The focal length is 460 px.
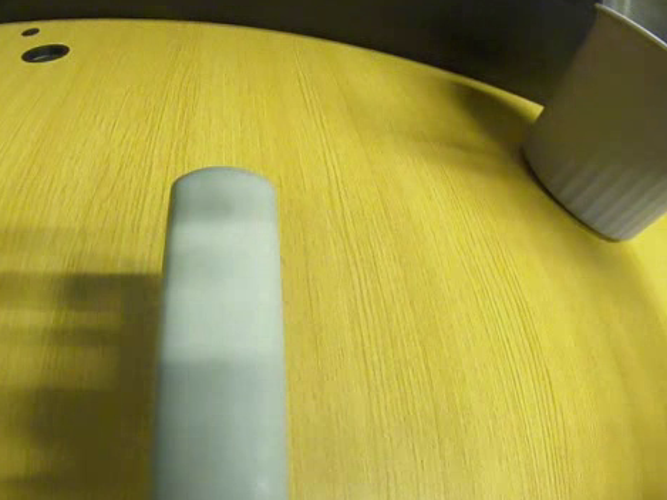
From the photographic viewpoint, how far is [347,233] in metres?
0.30

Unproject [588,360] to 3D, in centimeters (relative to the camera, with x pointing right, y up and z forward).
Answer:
(20.4, -8.3, 30.7)

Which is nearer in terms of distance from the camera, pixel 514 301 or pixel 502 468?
pixel 502 468

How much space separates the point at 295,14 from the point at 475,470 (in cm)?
56.3

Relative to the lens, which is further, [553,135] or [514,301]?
[553,135]

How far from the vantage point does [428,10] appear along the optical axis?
1.660 feet

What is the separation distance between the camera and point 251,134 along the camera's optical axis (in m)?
0.35

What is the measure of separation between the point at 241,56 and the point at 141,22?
0.16 meters

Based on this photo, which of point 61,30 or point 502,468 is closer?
point 502,468

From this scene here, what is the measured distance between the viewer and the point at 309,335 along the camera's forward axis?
24.3 cm

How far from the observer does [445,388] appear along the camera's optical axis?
0.25 meters

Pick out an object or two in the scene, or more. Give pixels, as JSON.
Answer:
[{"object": "broom", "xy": [221, 370]}]

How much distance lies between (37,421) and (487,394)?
25.0 centimetres

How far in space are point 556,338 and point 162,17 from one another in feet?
1.88

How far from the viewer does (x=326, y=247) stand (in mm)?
291

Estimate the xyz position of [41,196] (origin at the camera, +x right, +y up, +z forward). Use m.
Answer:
(-0.181, 0.046, 0.246)

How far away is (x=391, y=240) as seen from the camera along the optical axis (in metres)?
0.31

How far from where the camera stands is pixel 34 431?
0.16 metres
